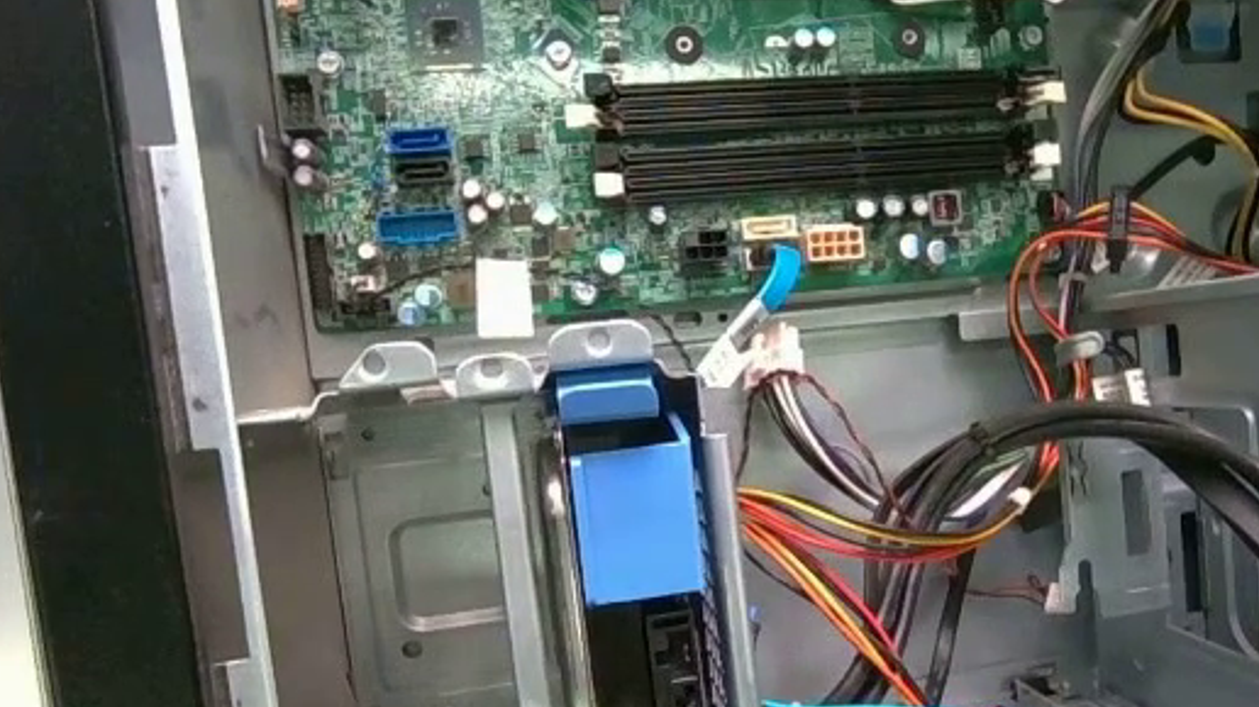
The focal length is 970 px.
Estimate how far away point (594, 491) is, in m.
0.164
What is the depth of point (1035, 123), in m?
0.309
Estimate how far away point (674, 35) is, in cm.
29.9
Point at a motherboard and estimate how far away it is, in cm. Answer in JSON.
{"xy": [616, 59], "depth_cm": 29.6}
